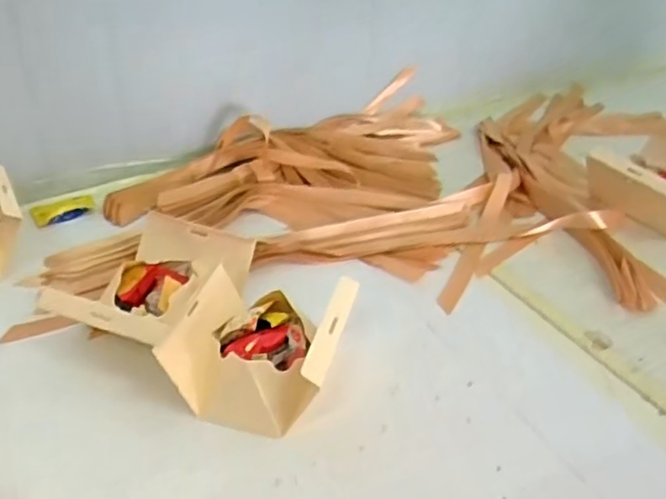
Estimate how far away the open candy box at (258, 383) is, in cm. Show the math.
Edge pixels: (342, 277), (281, 436)
Actual span ~ 14.5 cm
Span in the image = sqrt((342 - 281)**2 + (436 - 277)**2) = 170 px
Focal length ~ 650 px
Depth = focal length * actual span / span in the image = 650 * 14.5 / 170 = 55.4 cm
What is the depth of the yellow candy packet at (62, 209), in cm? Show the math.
Edge pixels: (32, 218), (94, 202)
Actual span ~ 7.8 cm
Span in the image = sqrt((94 - 32)**2 + (218 - 202)**2) = 64 px
Depth = focal length * actual span / span in the image = 650 * 7.8 / 64 = 79.2 cm
